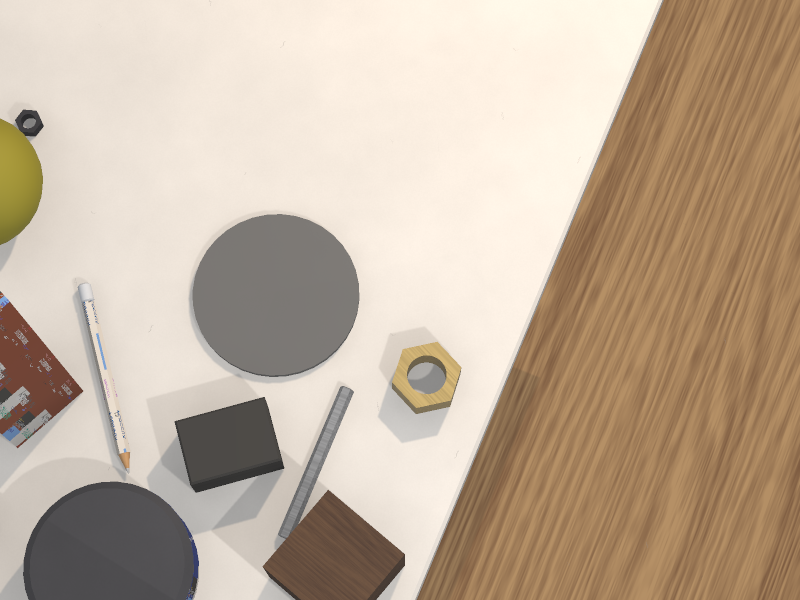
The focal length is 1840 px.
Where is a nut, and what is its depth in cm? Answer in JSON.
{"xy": [426, 356], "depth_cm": 96.2}
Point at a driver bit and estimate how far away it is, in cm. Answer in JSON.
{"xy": [316, 461], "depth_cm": 95.5}
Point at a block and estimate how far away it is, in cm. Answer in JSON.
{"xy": [334, 556], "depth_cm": 90.0}
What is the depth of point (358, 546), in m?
0.90
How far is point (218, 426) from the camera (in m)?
0.94
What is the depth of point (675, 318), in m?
1.73
